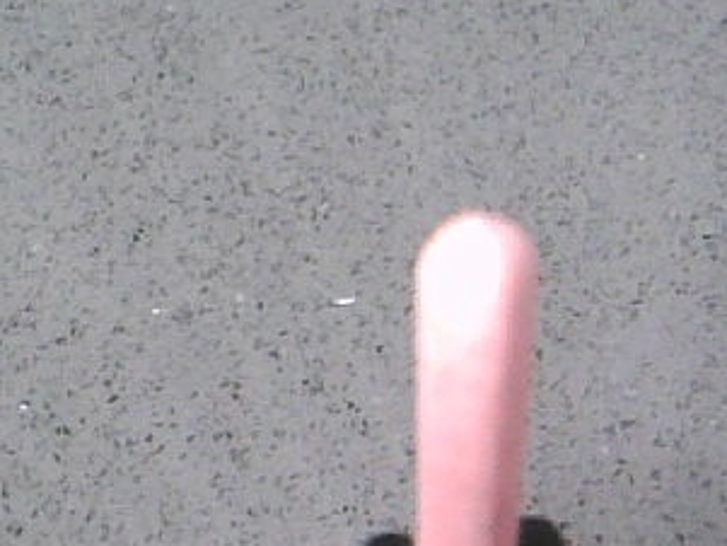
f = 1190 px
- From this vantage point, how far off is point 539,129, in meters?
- Depth: 0.351 meters.
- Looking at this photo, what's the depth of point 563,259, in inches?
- Maybe 12.8 inches.
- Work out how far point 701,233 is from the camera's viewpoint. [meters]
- 0.323 meters from the camera.
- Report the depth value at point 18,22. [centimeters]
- Its depth is about 40.8 centimeters.
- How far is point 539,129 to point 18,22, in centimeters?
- About 18.0 centimeters apart.
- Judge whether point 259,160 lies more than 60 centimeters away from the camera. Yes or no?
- no
